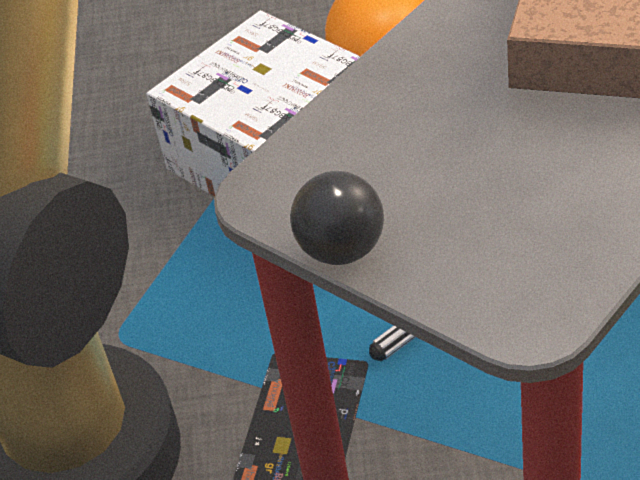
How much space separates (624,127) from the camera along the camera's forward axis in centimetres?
48.2

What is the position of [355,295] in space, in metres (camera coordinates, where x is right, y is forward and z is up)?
(0.012, 0.443, -0.018)

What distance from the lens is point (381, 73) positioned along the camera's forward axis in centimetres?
52.0

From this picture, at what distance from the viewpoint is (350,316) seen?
756mm

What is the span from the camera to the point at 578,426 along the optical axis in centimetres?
45.4

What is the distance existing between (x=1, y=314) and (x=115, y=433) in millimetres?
145

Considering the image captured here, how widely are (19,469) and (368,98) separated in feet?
0.921

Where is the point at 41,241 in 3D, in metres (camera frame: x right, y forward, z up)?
(-0.113, 0.553, -0.001)

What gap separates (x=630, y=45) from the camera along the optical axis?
0.476 meters

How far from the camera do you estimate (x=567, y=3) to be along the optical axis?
19.58 inches

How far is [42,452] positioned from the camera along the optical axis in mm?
650

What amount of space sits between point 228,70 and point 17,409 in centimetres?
27.9

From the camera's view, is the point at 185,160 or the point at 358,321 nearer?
the point at 358,321

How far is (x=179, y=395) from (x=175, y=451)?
0.047m

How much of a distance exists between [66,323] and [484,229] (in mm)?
213

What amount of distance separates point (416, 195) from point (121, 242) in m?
0.182

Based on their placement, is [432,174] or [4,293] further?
[4,293]

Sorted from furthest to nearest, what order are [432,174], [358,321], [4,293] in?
[358,321] → [4,293] → [432,174]

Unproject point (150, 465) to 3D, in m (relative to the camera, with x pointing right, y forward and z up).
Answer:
(-0.083, 0.664, -0.110)

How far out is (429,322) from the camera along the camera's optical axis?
42.9cm

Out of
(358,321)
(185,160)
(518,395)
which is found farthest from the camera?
(185,160)

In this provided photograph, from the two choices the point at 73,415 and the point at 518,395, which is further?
the point at 518,395

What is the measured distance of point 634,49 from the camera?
47.6 cm
